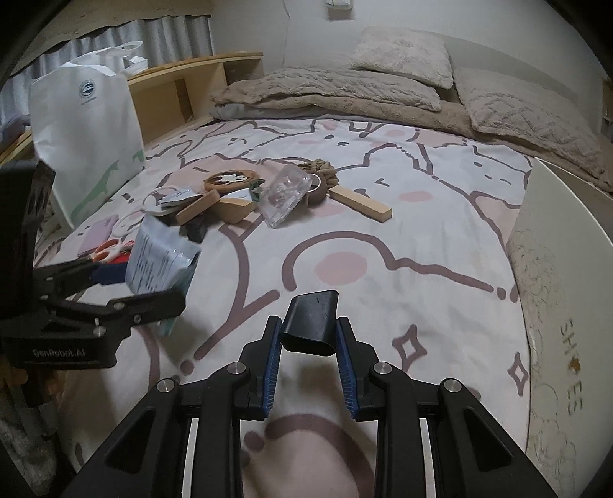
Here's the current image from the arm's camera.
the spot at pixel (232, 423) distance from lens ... 2.1 inches
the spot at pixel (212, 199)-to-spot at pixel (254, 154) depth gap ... 7.6 inches
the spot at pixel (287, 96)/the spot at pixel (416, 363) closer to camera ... the spot at pixel (416, 363)
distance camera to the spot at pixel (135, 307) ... 4.2 inches
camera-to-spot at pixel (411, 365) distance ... 5.4 inches
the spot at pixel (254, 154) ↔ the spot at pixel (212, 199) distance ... 9.8 inches
